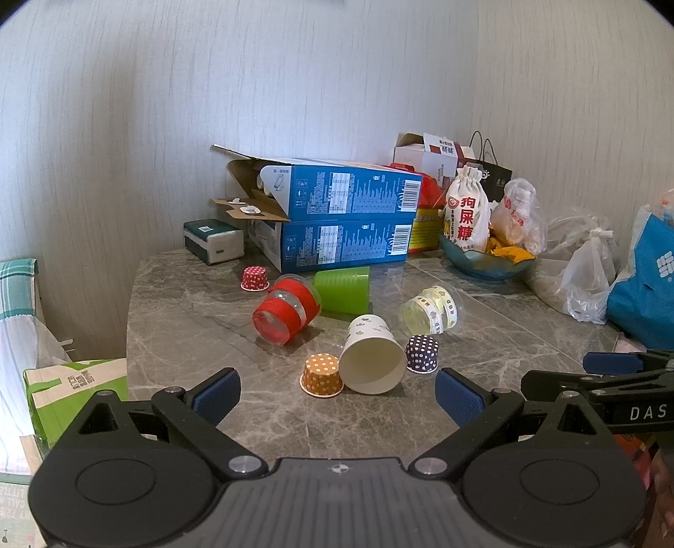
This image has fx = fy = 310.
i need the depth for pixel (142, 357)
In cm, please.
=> About 32.9 cm
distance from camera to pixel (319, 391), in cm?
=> About 31.0 cm
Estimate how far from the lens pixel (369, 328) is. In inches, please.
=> About 13.0 in
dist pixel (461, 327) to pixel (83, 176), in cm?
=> About 81.1 cm
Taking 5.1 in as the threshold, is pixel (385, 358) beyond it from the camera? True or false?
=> True
